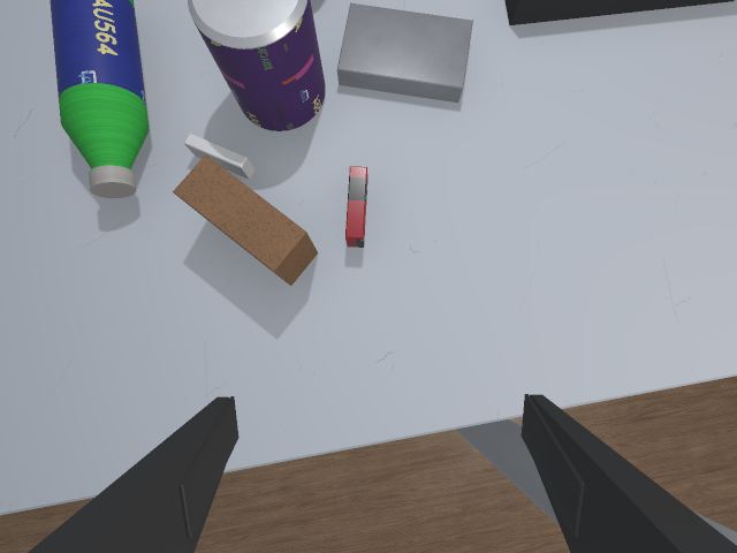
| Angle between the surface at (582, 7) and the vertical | 0° |
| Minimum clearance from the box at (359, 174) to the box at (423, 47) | 8.0 centimetres |
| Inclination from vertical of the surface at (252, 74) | 0° |
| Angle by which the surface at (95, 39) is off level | 24° |
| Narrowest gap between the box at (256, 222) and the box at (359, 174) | 2.3 centimetres |
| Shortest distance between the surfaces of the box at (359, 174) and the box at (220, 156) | 8.0 centimetres |
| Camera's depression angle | 80° |
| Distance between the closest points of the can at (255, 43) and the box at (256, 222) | 5.5 centimetres |
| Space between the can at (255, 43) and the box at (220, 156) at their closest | 3.4 centimetres |
